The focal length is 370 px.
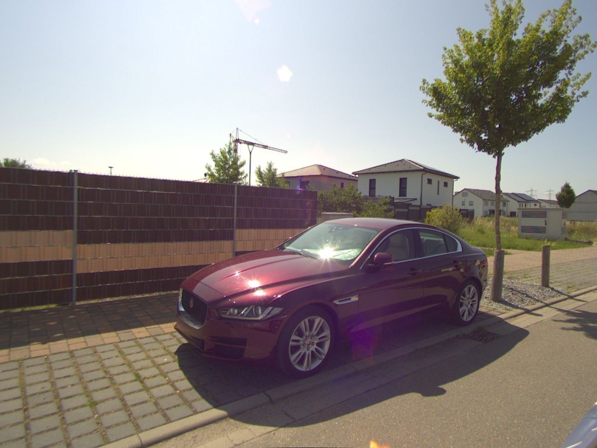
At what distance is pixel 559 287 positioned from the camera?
24.5ft

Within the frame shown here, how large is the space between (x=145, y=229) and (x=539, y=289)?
7377mm

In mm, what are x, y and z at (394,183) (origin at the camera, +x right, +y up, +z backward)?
(11889, 4727, -45043)

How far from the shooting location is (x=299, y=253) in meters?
4.41

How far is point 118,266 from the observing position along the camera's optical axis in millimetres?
5799

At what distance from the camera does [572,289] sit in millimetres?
7353

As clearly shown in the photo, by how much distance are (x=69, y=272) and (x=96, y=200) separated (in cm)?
106

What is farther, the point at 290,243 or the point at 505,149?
the point at 505,149

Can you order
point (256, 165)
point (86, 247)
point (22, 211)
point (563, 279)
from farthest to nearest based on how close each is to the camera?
point (256, 165) > point (563, 279) > point (86, 247) > point (22, 211)

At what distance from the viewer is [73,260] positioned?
5.42 metres

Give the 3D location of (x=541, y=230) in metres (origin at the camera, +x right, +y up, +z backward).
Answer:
(12.94, -0.33, -19.34)

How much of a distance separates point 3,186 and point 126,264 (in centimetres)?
183

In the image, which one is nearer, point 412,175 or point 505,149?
point 505,149

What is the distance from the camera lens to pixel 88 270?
5554mm

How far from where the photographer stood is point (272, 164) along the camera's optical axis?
29.1 metres

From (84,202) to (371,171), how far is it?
142 ft

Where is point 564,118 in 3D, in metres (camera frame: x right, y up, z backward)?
(5.19, 1.98, -7.04)

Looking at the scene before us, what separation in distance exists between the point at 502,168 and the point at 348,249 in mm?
4024

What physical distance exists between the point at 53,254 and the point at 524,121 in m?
8.47

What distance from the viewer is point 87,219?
5.47 metres

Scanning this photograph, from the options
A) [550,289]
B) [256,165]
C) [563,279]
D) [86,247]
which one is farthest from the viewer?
[256,165]

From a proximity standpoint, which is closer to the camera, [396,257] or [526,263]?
[396,257]

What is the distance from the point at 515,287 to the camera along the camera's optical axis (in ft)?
23.4
